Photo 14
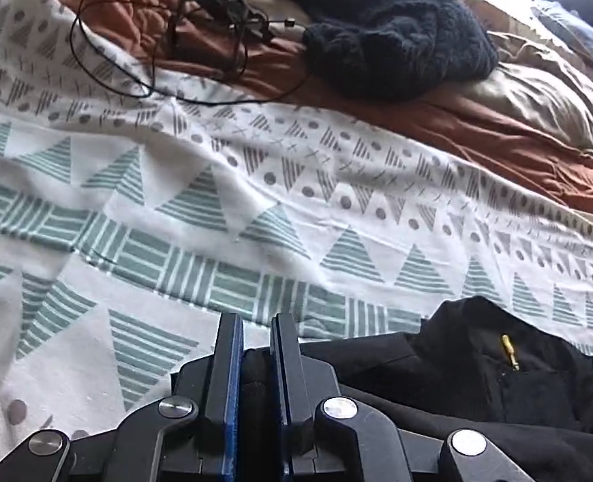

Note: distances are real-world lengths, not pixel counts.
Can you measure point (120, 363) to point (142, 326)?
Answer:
roughly 3.6 centimeters
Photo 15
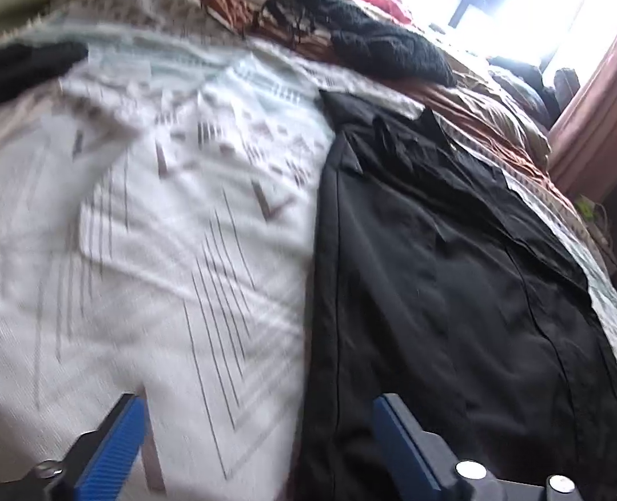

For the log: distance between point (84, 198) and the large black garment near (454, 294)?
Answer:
roughly 28.2 centimeters
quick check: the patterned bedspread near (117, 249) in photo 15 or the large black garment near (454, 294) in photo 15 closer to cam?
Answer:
the patterned bedspread
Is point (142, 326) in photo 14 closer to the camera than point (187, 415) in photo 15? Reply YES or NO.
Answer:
NO
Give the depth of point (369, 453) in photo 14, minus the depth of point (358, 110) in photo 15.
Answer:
-42.0 centimeters
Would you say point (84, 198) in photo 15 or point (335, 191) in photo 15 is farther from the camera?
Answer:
point (335, 191) in photo 15
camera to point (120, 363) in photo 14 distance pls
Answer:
roughly 26.5 centimeters
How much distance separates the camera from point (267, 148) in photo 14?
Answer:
roughly 47.4 centimeters
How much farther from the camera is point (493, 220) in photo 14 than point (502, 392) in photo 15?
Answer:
33.3 centimeters
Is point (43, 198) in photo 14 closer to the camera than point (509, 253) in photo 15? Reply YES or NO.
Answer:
YES
